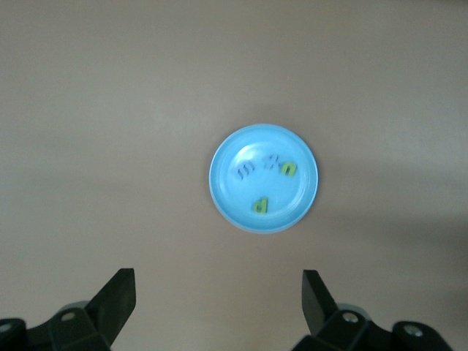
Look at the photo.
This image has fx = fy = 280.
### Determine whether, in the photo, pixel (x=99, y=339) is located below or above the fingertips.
Below.

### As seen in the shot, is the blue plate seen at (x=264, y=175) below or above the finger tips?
Above.

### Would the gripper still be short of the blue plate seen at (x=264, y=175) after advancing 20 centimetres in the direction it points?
Yep.

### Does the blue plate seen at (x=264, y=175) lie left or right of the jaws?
Right.

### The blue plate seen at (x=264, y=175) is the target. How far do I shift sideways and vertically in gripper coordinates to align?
6.3 centimetres right, 3.6 centimetres up.

